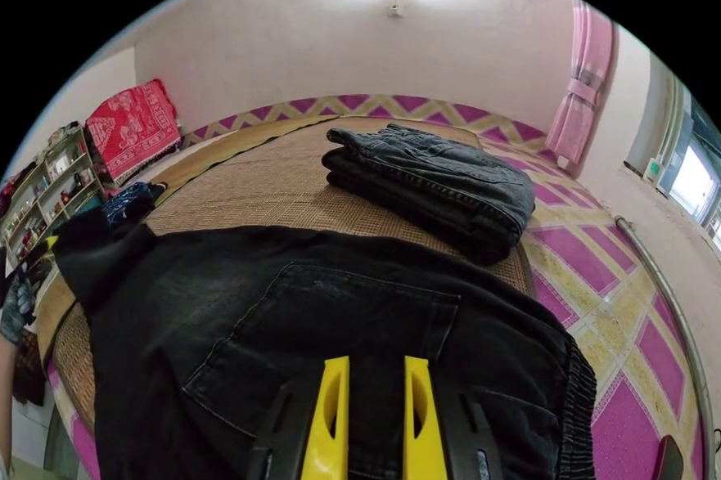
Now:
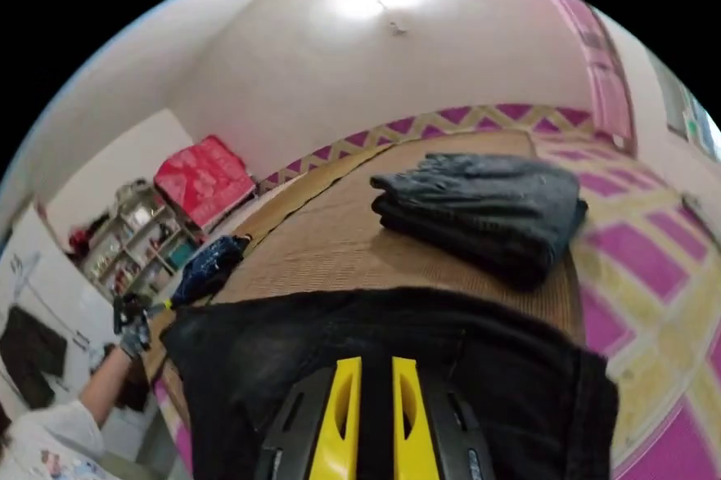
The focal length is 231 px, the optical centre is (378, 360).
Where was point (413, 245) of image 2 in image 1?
[364, 205]
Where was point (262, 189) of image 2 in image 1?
[186, 142]
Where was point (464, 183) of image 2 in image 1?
[430, 156]
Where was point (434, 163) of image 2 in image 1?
[396, 133]
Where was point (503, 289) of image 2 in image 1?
[463, 261]
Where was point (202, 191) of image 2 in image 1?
[126, 138]
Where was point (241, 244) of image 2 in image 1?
[154, 191]
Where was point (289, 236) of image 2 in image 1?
[211, 185]
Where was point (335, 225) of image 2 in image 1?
[269, 177]
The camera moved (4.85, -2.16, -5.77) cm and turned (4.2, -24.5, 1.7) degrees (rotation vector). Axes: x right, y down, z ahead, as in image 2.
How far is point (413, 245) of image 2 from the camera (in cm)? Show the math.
In image 1: (364, 205)
Lens distortion: too large to triangulate
Estimated depth ≈ 38.0 cm
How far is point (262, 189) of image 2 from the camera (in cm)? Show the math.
In image 1: (186, 142)
Lens distortion: too large to triangulate
Estimated depth ≈ 218.6 cm
